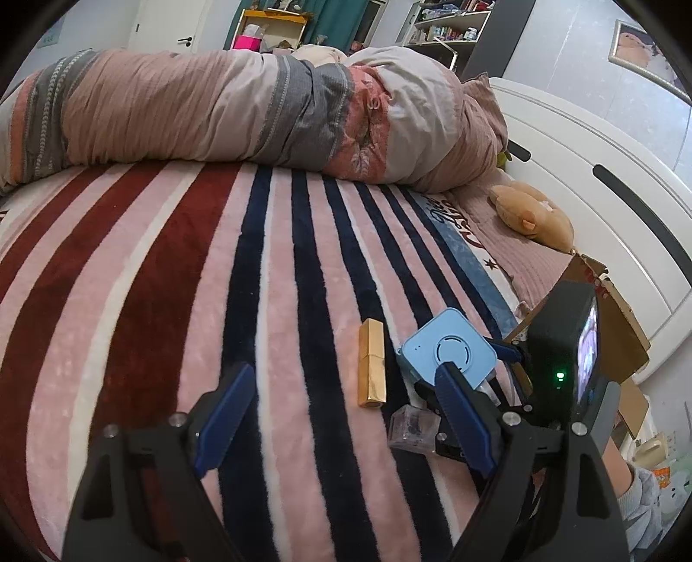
From the viewpoint of this photo, pixel (472, 244) is 52.9 centimeters away.
The segment joining pixel (529, 235) and pixel (294, 515) has a length of 64.8 centimeters.
Depth-wise, pixel (529, 235) exceeds pixel (365, 330) by 23.5 centimeters.
Of pixel (549, 217) and pixel (371, 441), the one with the larger depth is pixel (549, 217).
Pixel (127, 387) has a depth from the camera of 14.3 centimeters.
Pixel (294, 515) has a depth from the camera of 13.0 centimeters.
Measured point to point, pixel (549, 217) and pixel (371, 441) are 62.1 centimeters apart.
